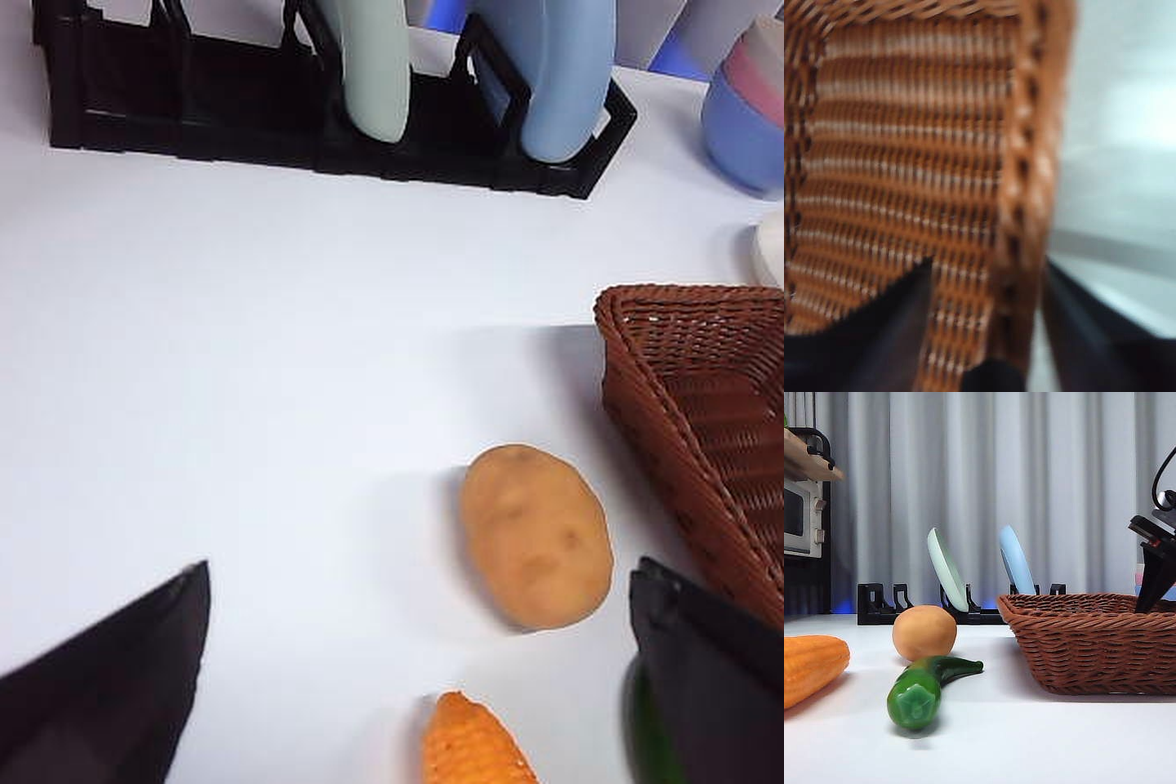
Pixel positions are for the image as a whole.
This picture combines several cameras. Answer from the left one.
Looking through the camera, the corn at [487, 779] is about 0.279 meters away.
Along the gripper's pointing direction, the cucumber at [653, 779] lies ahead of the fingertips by 0.151 meters.
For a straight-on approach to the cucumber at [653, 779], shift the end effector 0.097 meters right and 0.186 meters down.
